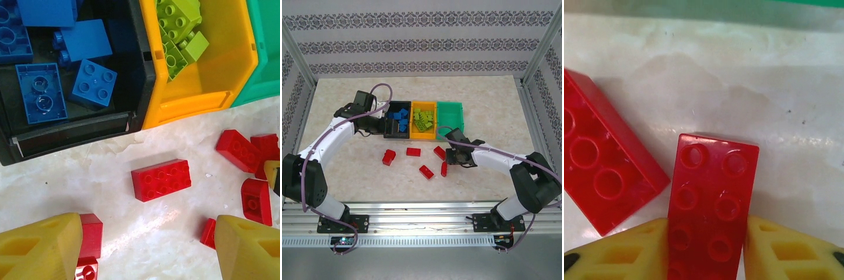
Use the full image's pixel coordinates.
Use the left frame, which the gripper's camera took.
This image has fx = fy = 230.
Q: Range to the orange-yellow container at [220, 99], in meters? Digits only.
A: 0.259
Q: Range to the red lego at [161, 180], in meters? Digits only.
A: 0.247
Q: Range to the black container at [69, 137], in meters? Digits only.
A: 0.189
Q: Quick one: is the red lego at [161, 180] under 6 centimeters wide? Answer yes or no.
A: yes
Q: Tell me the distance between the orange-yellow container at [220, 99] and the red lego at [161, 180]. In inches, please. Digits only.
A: 4.4
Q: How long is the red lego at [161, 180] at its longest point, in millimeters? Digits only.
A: 66
